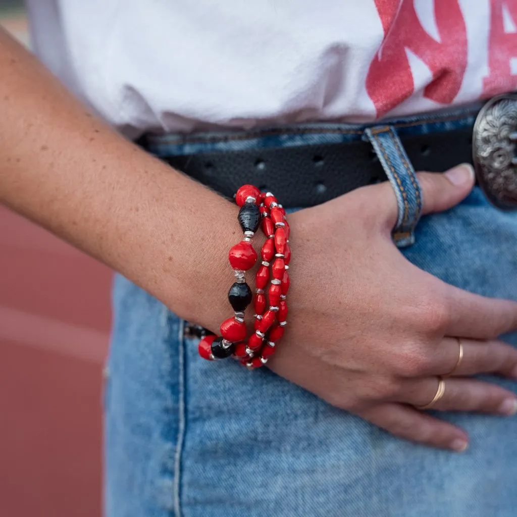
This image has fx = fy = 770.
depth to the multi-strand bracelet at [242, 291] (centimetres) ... 27
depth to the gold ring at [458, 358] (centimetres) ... 30
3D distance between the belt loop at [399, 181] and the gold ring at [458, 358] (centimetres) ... 7
